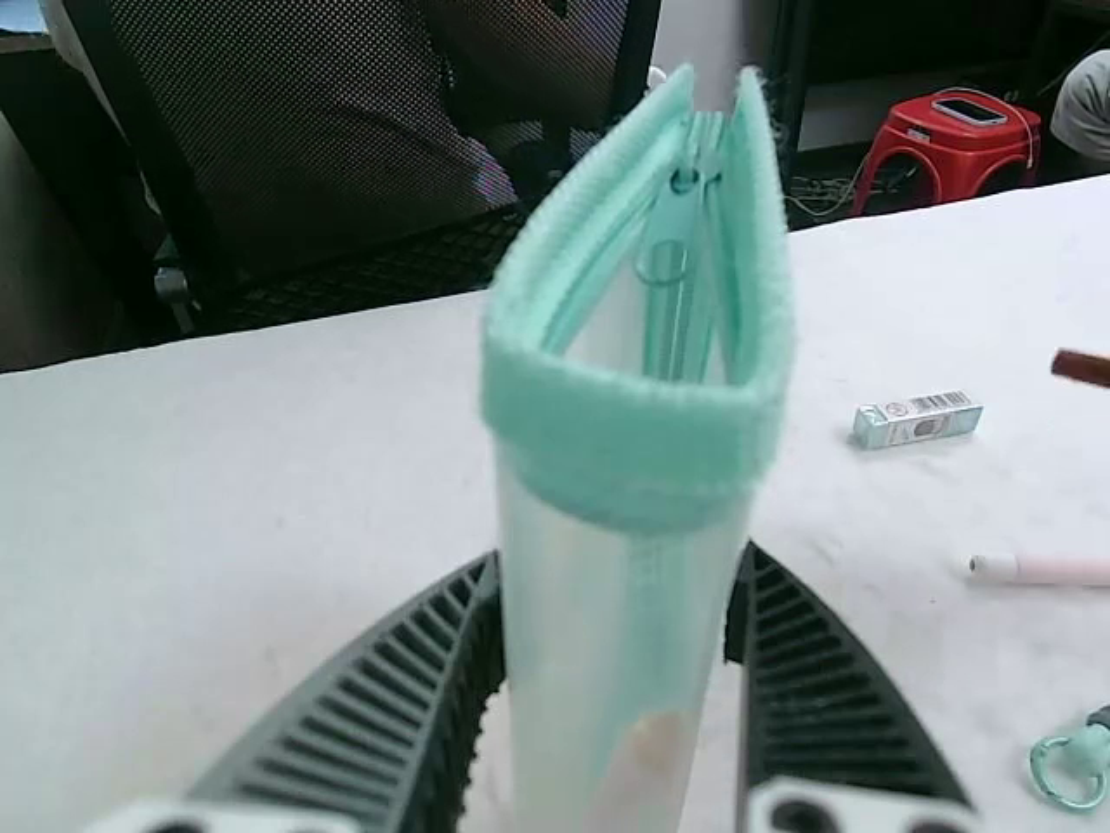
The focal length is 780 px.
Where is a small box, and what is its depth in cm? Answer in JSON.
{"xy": [918, 419], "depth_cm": 37.2}
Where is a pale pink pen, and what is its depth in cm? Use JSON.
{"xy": [1041, 566], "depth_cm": 30.7}
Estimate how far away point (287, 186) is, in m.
0.599
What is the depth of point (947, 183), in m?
1.390
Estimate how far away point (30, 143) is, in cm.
117.3
